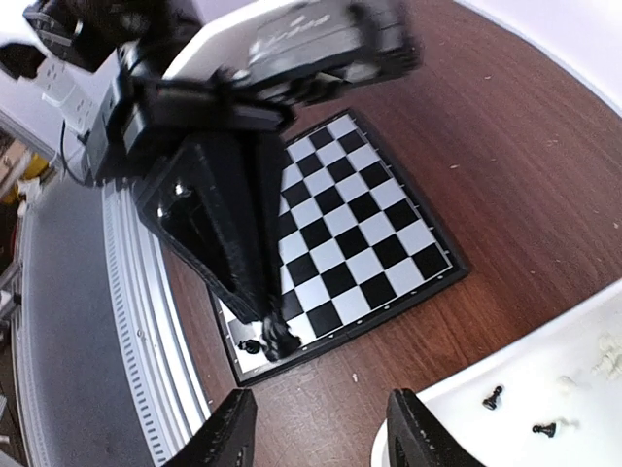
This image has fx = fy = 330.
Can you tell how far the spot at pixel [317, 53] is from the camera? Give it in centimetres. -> About 8.4 centimetres.
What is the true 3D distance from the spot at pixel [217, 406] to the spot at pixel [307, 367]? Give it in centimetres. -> 12.9 centimetres
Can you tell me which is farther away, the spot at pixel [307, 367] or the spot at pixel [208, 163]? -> The spot at pixel [307, 367], I'd say.
